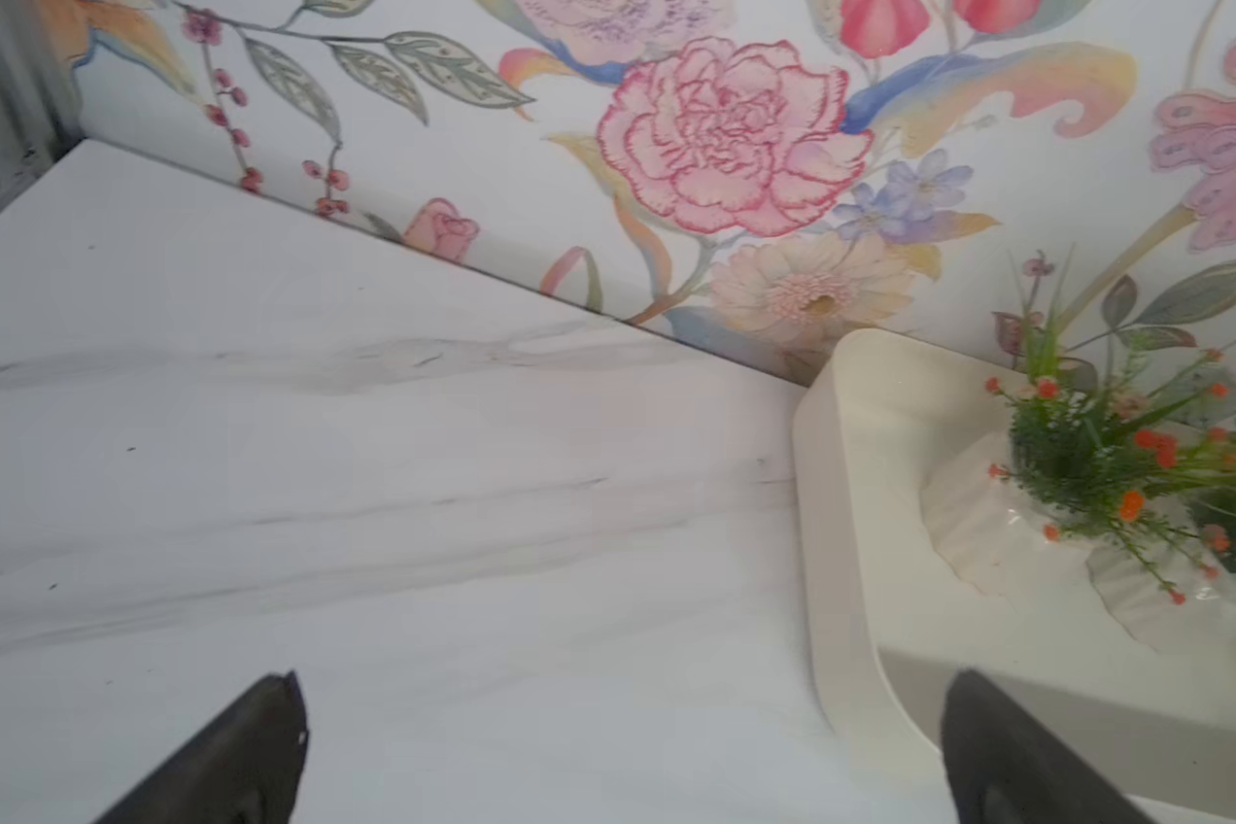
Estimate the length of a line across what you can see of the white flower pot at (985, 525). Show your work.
Real size ≈ 7.0 cm
Opposite edges: (949, 564), (1033, 501)
Size in the image = √((1033 − 949)² + (564 − 501)²) = 105 px
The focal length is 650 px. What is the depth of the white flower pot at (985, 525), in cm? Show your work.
Depth = focal length × real size ÷ size in the image = 650 × 7.0 ÷ 105 = 43.3 cm
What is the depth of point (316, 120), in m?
0.43
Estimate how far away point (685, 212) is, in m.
0.44
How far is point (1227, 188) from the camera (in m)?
0.37
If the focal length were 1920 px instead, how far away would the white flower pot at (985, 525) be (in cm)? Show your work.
Depth = focal length × real size ÷ size in the image = 1920 × 7.0 ÷ 105 = 128.0 cm
